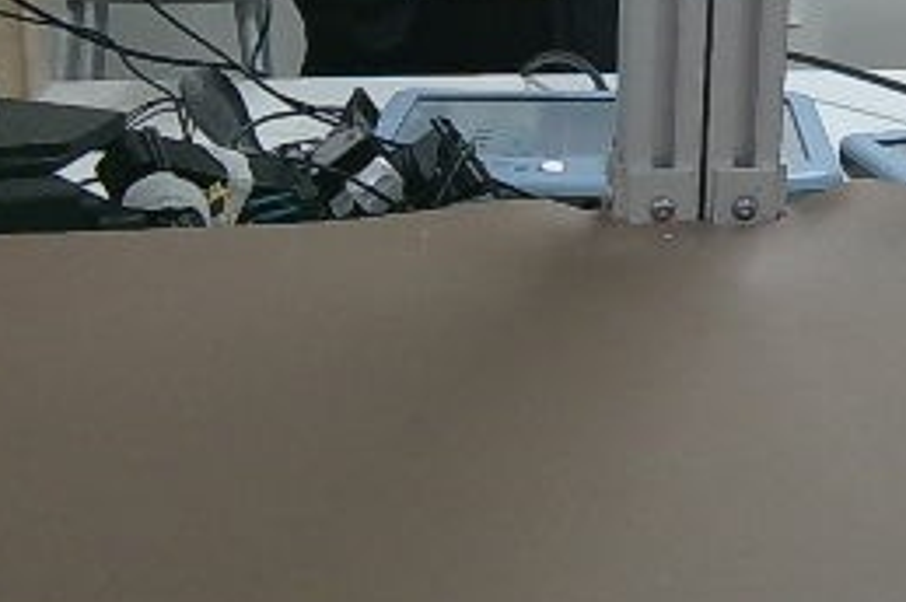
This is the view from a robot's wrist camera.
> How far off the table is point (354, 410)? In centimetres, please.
approx. 0.0 cm
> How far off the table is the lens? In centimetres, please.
approx. 20.4 cm
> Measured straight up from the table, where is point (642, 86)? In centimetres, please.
approx. 5.8 cm
